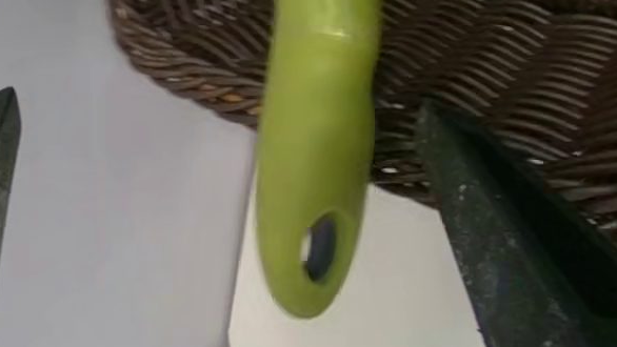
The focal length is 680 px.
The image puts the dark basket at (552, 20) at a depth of 23.2 centimeters.
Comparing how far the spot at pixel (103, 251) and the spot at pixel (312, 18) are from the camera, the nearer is the spot at pixel (312, 18).
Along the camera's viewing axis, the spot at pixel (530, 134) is 18.0 centimeters out.
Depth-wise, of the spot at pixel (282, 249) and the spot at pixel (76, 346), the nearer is the spot at pixel (282, 249).
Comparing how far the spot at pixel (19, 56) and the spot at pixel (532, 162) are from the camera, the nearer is the spot at pixel (532, 162).
